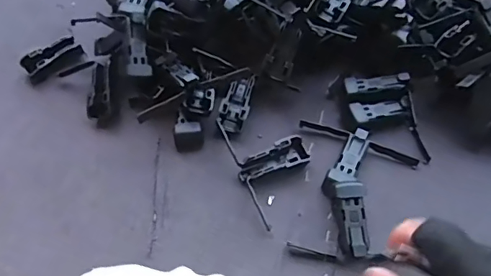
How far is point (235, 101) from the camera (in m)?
0.35
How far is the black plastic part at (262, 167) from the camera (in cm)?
33.9
